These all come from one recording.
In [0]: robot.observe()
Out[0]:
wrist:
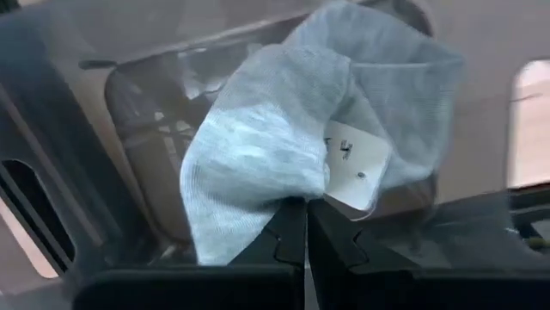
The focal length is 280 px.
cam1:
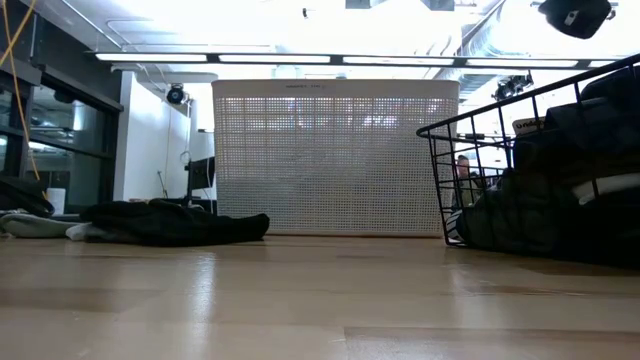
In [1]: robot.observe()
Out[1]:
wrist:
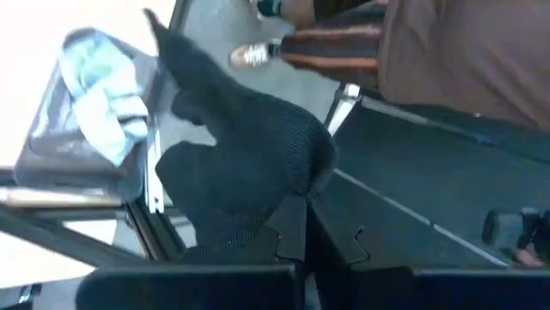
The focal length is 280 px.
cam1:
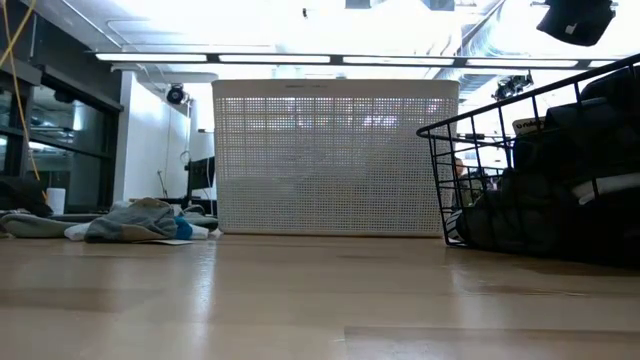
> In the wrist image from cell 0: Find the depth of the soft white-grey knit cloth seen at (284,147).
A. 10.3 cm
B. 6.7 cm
A
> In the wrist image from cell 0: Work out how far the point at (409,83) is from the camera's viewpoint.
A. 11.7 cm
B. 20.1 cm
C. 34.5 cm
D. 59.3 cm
A
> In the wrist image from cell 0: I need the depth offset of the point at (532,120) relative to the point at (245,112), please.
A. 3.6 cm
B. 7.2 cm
A
